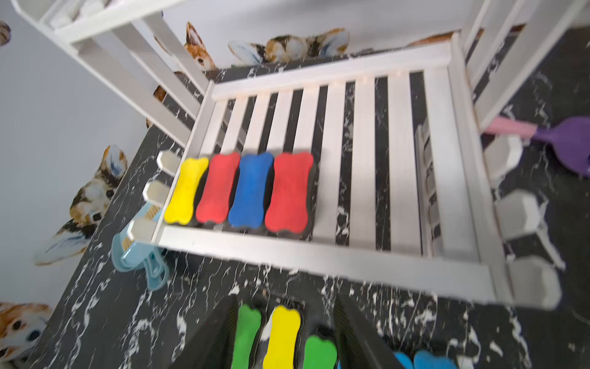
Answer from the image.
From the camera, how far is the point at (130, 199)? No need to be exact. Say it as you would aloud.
Forty-eight centimetres
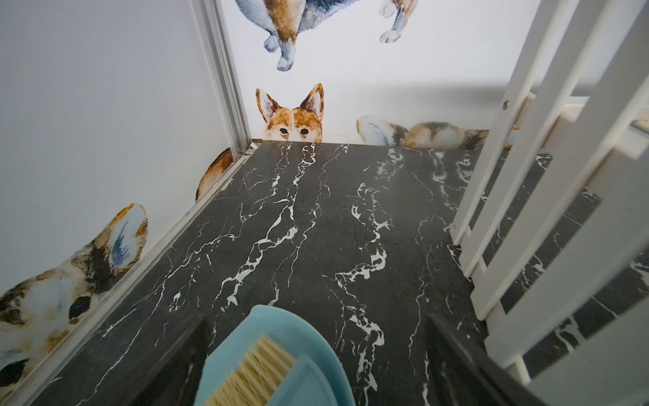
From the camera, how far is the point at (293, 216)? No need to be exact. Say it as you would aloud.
Thirty centimetres
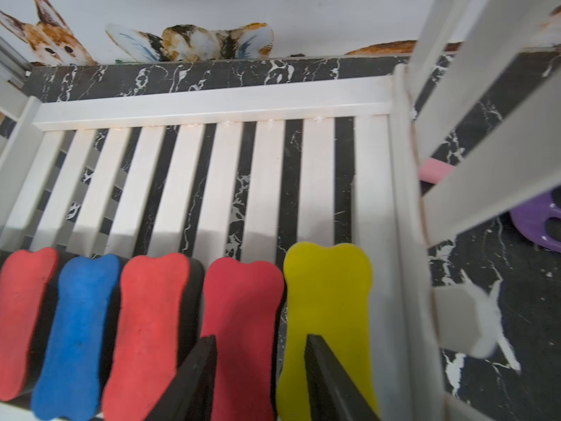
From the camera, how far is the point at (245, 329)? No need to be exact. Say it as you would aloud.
Ten centimetres
